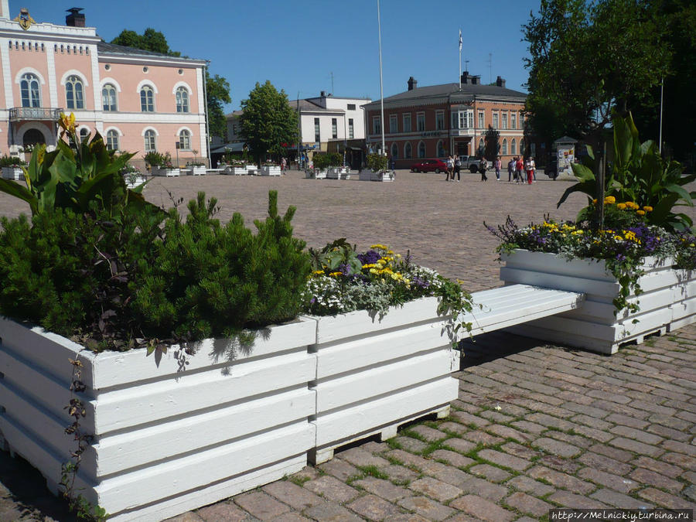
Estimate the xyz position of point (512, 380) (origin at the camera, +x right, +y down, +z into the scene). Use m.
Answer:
(1.25, 0.91, 5.07)

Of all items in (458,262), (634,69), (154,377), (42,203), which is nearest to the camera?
(154,377)

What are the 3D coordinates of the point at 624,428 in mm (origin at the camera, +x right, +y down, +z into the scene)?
(1736, 1049, 4180)

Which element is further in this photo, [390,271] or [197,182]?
[197,182]

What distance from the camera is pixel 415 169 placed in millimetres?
59844

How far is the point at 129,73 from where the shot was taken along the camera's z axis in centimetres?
5397

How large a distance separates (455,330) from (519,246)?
91.1 inches

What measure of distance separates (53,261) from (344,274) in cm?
170

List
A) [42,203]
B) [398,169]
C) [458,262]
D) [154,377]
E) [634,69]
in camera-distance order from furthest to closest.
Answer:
[398,169], [634,69], [458,262], [42,203], [154,377]

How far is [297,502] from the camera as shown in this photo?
3316 millimetres

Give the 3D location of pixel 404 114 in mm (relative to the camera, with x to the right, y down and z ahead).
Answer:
(6276, -16138, 73500)

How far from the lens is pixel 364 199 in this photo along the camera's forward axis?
79.7 ft

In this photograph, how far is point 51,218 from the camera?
10.7 feet

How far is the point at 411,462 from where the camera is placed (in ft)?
12.3

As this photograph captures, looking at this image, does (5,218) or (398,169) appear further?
(398,169)

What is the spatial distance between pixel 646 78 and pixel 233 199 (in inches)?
840

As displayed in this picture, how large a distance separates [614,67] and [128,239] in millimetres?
31627

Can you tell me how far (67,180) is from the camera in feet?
12.4

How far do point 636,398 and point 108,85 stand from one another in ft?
180

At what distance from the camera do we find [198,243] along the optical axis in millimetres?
3184

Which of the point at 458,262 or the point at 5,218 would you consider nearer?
the point at 5,218

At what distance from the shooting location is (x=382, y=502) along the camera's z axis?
10.8ft

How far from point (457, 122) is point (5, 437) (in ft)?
224
